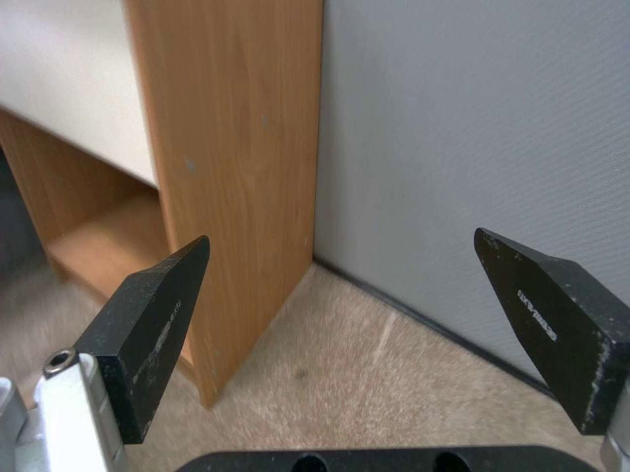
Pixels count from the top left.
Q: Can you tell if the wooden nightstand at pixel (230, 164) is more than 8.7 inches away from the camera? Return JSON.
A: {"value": true}
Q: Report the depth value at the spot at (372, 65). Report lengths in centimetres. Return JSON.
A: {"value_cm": 46.3}
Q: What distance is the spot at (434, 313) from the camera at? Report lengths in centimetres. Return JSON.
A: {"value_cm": 56.6}
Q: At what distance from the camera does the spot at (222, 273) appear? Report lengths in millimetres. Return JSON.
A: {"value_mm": 410}
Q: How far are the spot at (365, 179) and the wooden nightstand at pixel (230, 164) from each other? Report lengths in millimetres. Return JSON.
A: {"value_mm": 250}
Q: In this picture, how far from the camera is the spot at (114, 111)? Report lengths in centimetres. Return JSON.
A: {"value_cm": 29.5}
